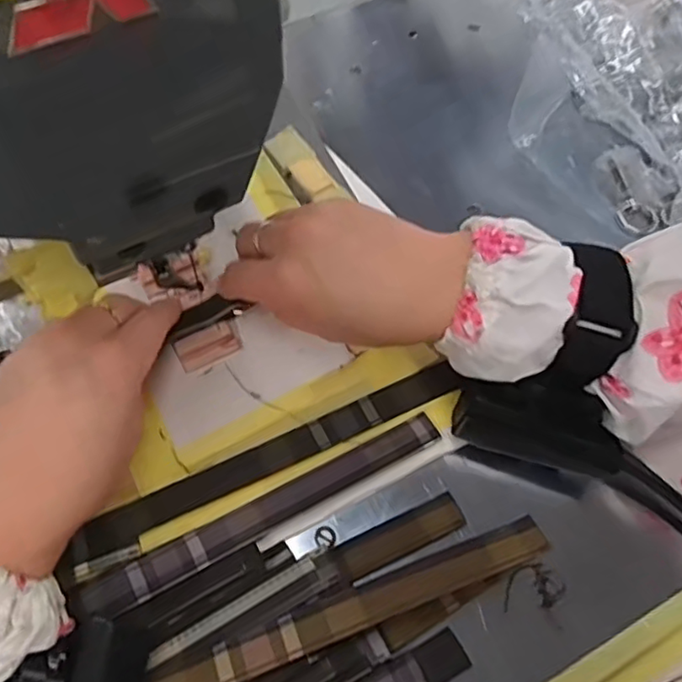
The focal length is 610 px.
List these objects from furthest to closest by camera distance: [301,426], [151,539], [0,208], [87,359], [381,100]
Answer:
[381,100]
[301,426]
[151,539]
[87,359]
[0,208]

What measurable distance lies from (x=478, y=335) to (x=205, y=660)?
0.550ft

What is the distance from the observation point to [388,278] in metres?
0.260

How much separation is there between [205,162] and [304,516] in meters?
0.167

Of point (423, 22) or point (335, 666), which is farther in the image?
point (423, 22)

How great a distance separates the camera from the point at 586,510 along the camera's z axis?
36.9cm

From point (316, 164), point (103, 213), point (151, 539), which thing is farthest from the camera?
point (316, 164)

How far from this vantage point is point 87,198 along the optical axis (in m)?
0.188

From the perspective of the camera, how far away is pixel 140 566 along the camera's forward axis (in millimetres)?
261

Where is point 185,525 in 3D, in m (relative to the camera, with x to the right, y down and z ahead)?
(-0.070, 0.082, 0.271)

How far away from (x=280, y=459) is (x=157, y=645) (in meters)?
0.091

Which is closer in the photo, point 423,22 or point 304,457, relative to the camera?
point 304,457

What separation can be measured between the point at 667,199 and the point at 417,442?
0.216 meters

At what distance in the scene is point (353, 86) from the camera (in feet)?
1.414

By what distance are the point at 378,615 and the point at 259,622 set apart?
4.7cm

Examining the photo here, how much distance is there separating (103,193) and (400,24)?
1.181ft

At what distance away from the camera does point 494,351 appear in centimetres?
25.5

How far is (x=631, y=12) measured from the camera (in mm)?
342

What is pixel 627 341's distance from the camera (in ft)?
0.850

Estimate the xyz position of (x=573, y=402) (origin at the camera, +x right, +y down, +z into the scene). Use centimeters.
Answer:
(9.9, 2.6, 27.4)

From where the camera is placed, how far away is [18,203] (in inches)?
6.94

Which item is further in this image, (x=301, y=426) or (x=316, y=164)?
(x=316, y=164)

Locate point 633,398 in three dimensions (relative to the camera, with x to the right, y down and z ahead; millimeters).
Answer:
(116, 22, 255)
